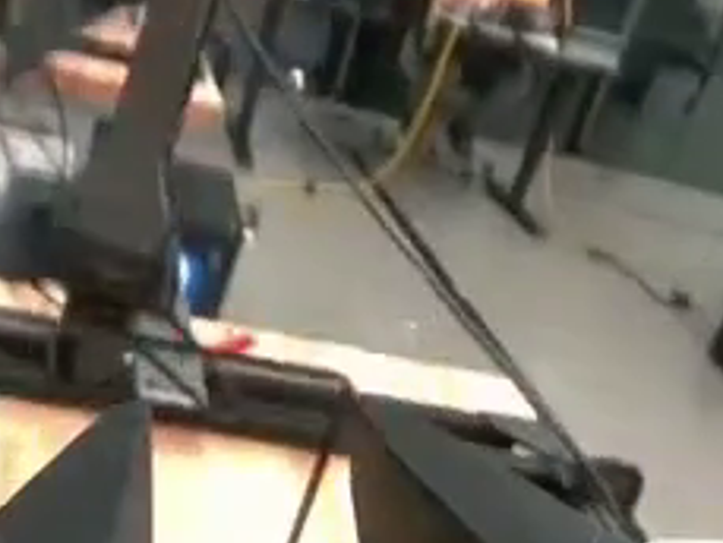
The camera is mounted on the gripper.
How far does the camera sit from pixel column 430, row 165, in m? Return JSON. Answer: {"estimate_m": 5.075}
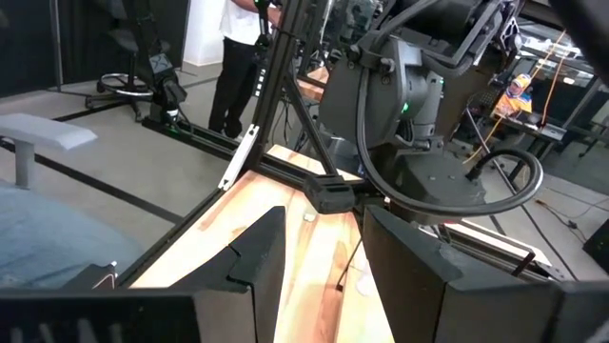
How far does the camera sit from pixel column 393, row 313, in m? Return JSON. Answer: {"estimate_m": 0.087}
